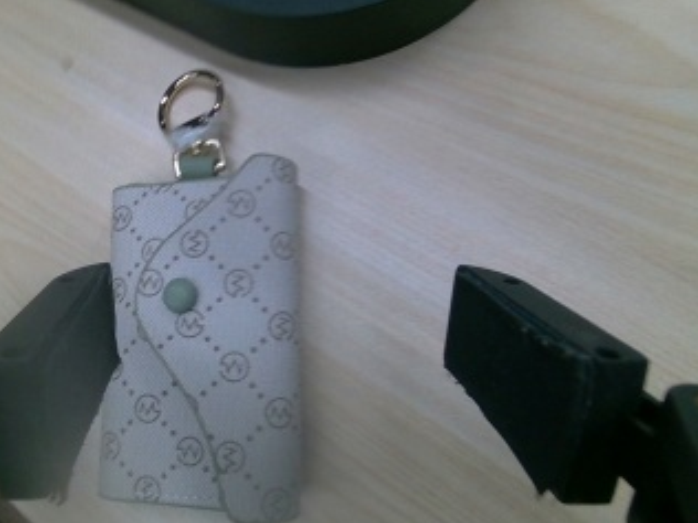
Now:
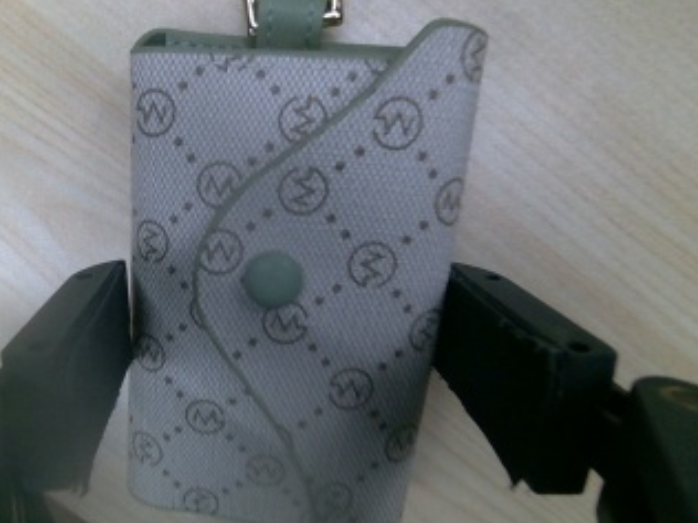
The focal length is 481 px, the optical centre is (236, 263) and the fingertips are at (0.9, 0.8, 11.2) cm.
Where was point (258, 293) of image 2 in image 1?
[172, 305]
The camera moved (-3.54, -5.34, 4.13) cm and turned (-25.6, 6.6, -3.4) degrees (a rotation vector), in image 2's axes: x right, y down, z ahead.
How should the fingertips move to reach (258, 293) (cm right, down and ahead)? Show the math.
In image 1: (172, 305)
Lens distortion: small
With the camera's turn undone = (172, 305) rotated by (25.6, -6.6, 3.4) degrees = (111, 74)
Parallax in y = 74 - 293 = -219 px
Pixels from centre = 74 - 263 = -189 px
Depth = (focal length * move down - pixels from centre * move ahead) / parallax = (481 * (-5.34) - (-189) * 4.13) / (-219) = (-2568.54 - (-780.57)) / (-219) = -1787.97 / (-219) = 8.2 cm
Right of the camera = (x - centre x) * depth / focal length = (258 - 236) * 8.2 / 481 = 0.4 cm
Down from the camera = (y - centre y) * depth / focal length = (293 - 263) * 8.2 / 481 = 0.5 cm
From the fingertips = (right, down, depth) - fingertips = (0.4, 0.5, 8.2) - (0.9, 0.8, 11.2) = (-0.5, -0.3, -3.0) cm
Between the fingers? maybe
